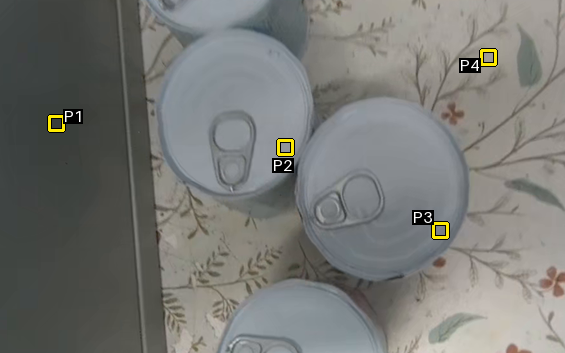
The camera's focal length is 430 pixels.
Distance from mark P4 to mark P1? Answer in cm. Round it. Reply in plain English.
Roughly 23 centimeters.
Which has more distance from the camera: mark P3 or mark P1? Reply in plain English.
The farther one is mark P1.
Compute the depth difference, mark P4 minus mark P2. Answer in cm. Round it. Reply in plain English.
Just about 4 centimeters.
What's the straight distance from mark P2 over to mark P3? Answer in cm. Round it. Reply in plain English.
Straight line: 8 centimeters.
